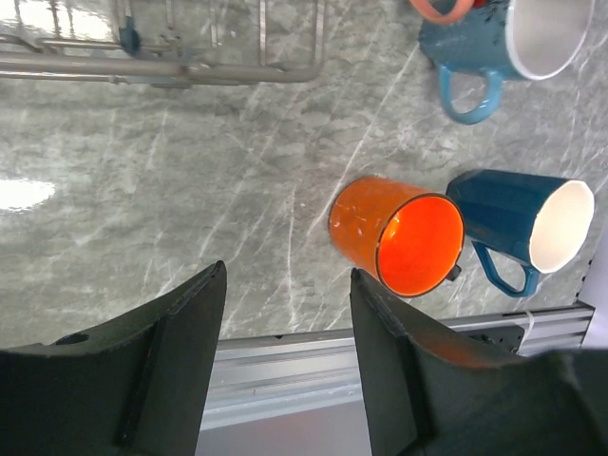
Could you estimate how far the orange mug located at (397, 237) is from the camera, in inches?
14.2 inches
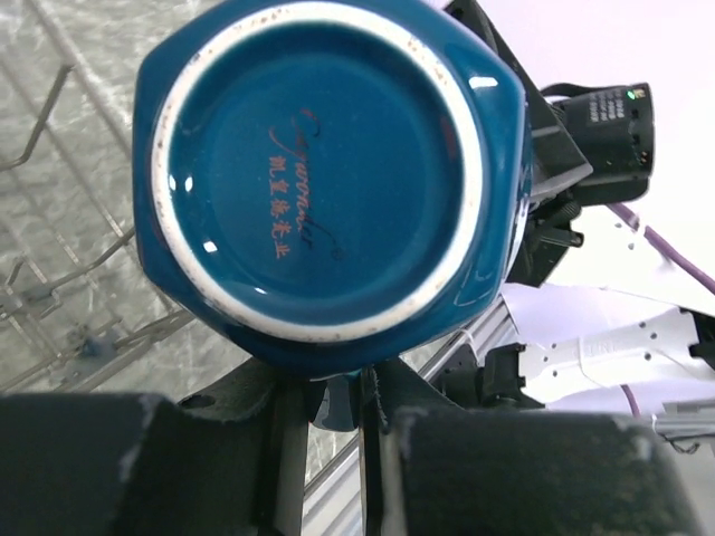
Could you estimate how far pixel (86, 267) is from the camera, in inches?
14.2 inches
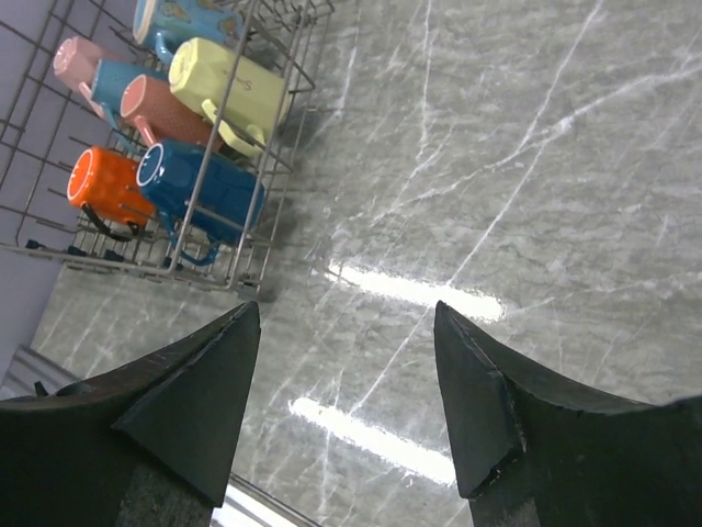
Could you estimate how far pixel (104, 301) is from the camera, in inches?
25.7 inches
